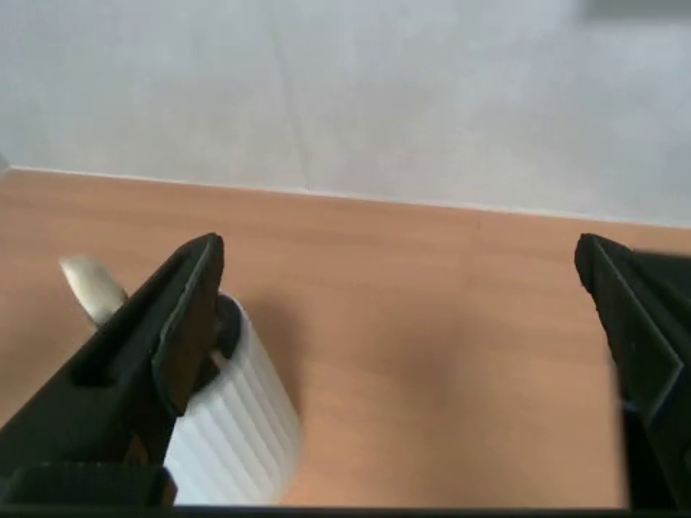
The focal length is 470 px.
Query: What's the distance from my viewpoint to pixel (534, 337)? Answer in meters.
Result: 0.604
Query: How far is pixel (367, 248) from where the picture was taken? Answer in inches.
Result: 30.5
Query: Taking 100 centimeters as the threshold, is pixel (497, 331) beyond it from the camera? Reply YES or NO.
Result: NO
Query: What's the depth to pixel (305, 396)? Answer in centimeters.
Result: 58.5
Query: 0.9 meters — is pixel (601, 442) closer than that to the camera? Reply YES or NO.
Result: YES
